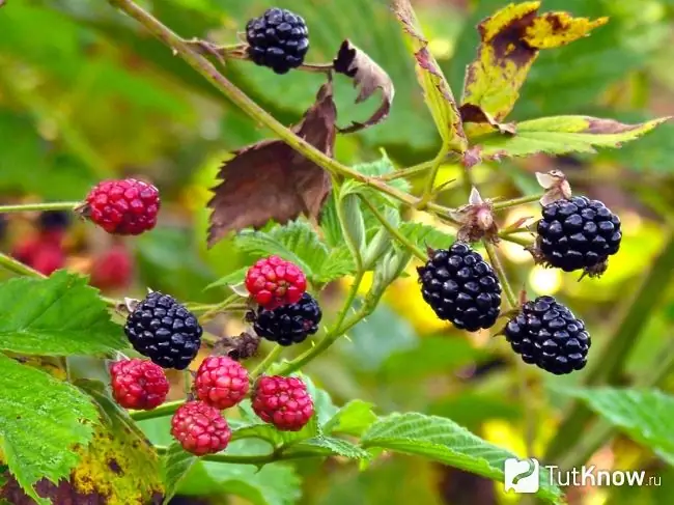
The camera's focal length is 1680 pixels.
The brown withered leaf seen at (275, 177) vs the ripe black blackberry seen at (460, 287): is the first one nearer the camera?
nope
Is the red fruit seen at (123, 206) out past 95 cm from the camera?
nope
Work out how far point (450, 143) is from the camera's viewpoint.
about 37.6 cm
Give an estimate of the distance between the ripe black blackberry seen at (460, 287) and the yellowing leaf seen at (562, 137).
about 5.0 cm
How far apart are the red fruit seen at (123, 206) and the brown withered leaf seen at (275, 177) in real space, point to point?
about 4.3 cm
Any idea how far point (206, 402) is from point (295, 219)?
about 6.6 cm
